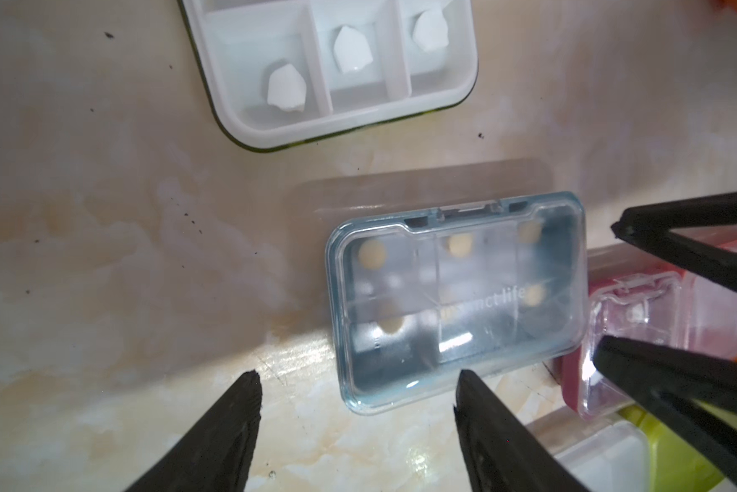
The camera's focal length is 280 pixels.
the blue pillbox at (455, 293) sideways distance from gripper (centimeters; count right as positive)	+4.4
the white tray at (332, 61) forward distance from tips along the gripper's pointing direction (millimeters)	54
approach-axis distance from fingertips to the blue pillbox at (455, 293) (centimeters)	3.5
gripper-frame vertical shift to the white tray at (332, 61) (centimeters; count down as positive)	-9.4
